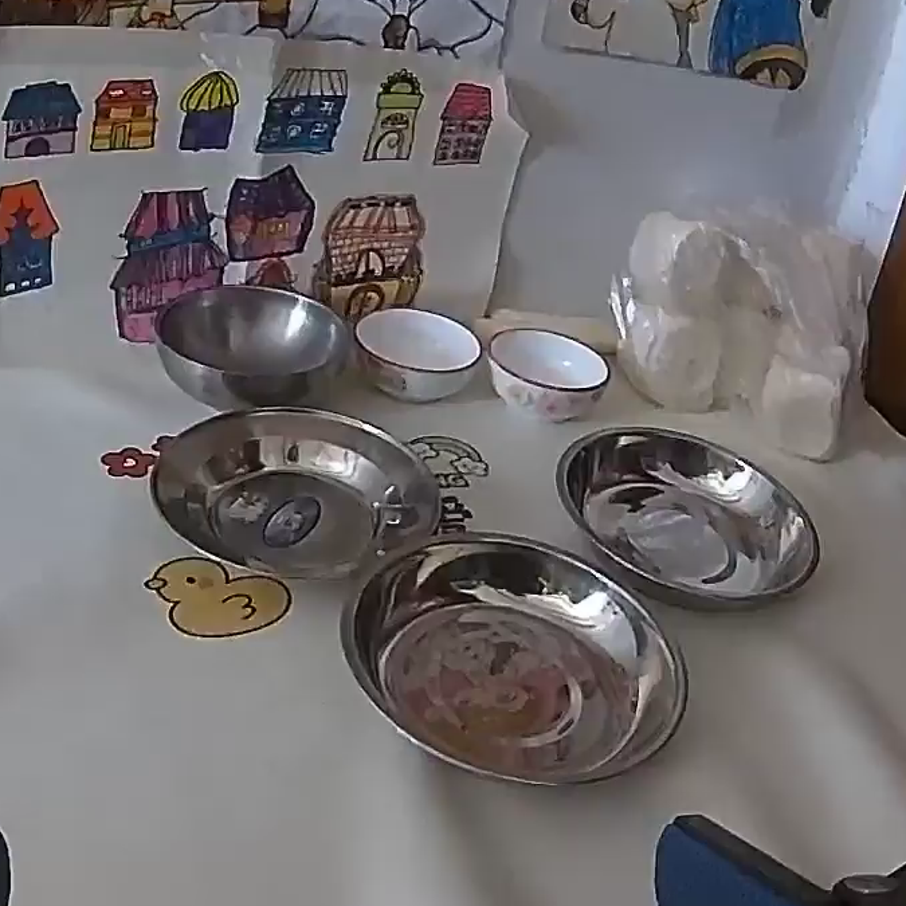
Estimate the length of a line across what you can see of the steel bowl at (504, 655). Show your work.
True size ≈ 16.4 cm
Edges: (377, 570), (652, 754)
Apparent size = √((652 − 377)² + (754 − 570)²) = 331 px
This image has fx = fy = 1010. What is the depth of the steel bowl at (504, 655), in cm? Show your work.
Depth = focal length × true size / apparent size = 1010 × 16.4 / 331 = 50.0 cm
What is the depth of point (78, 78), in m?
0.56
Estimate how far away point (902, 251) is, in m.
0.73
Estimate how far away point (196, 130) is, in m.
0.60
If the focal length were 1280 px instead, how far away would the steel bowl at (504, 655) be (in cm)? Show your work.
Depth = focal length × true size / apparent size = 1280 × 16.4 / 331 = 63.4 cm
